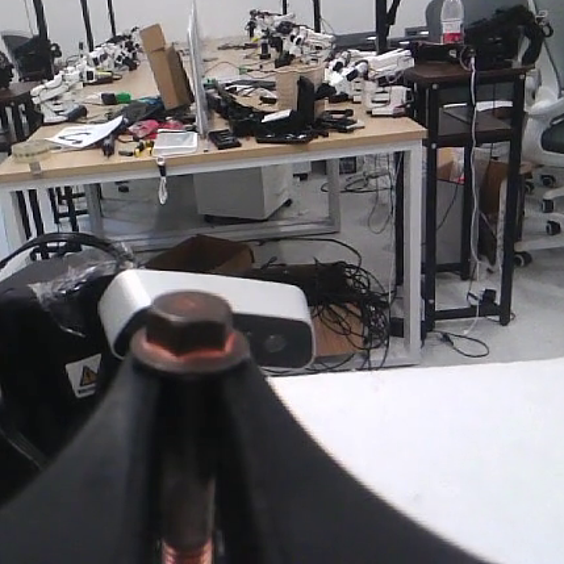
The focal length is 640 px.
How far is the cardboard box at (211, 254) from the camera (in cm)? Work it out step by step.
Actual span ~ 33.5 cm
Edges: (164, 251), (252, 258)
Apparent span = sqrt((252 - 164)**2 + (258 - 251)**2) = 88 px
Distance from the camera = focal length * actual span / apparent span = 640 * 33.5 / 88 = 243.6 cm
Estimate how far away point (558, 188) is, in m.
3.00
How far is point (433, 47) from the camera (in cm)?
205.5
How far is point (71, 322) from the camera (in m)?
0.24
